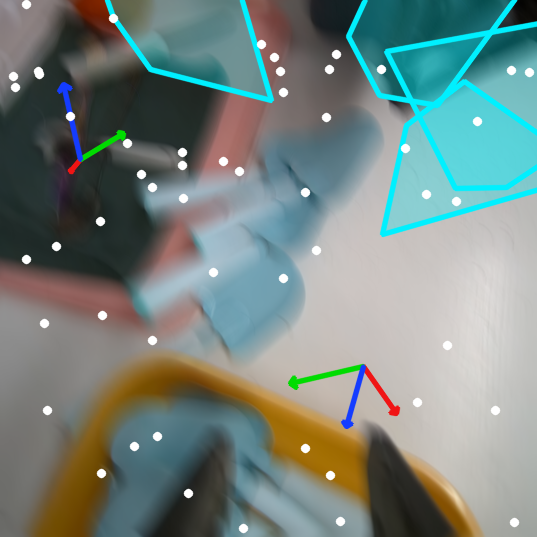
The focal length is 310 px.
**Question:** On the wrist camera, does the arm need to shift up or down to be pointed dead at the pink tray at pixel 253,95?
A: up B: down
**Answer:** A: up

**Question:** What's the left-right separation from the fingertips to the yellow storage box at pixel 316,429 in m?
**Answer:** Right 0.010 meters

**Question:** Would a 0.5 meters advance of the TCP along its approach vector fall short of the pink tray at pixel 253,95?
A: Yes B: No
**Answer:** B: No

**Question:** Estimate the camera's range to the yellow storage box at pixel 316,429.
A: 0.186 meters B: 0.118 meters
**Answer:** A: 0.186 meters

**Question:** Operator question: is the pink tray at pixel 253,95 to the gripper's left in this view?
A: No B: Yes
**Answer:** B: Yes

